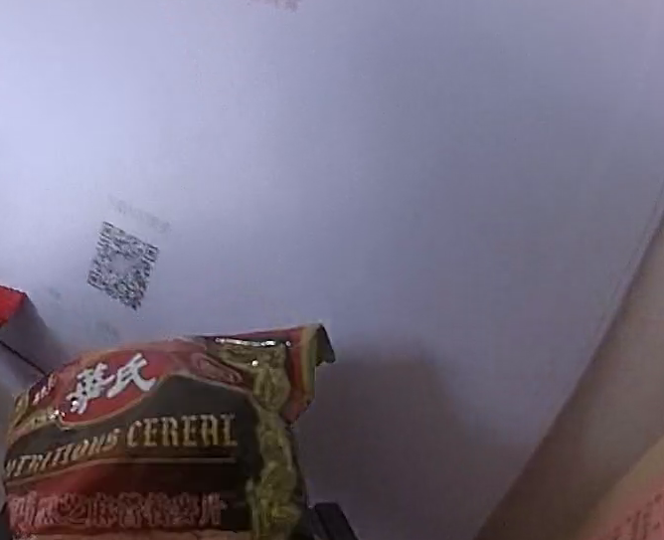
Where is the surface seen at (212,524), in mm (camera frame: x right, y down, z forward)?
(-17, 39, 87)

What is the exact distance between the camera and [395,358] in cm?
14.4

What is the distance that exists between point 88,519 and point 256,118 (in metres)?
0.10

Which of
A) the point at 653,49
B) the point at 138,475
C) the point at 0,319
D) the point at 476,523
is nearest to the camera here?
the point at 138,475

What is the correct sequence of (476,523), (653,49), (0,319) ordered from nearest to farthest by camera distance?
(653,49) < (476,523) < (0,319)

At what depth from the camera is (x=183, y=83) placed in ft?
0.50

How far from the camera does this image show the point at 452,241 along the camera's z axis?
0.449 ft

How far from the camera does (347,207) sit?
0.470 feet

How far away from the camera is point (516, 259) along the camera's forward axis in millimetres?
133

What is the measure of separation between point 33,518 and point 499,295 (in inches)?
4.14

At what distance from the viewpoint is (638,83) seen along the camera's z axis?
0.12 m

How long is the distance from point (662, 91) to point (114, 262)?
0.490 ft

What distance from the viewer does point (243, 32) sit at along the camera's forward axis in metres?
0.15

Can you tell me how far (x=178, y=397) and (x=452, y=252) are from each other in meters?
0.07

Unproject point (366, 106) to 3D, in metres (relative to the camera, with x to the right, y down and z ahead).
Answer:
(0.009, -0.038, 0.139)

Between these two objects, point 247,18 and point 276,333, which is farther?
point 247,18

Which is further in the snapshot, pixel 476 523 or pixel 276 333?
pixel 476 523

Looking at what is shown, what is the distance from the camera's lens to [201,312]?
0.519 ft

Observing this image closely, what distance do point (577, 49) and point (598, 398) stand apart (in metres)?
0.08

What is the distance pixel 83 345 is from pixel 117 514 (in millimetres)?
101

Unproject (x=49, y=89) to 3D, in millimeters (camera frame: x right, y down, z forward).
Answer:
(-82, -58, 166)

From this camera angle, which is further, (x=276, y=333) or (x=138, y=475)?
(x=276, y=333)

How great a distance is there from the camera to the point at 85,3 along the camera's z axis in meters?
0.16
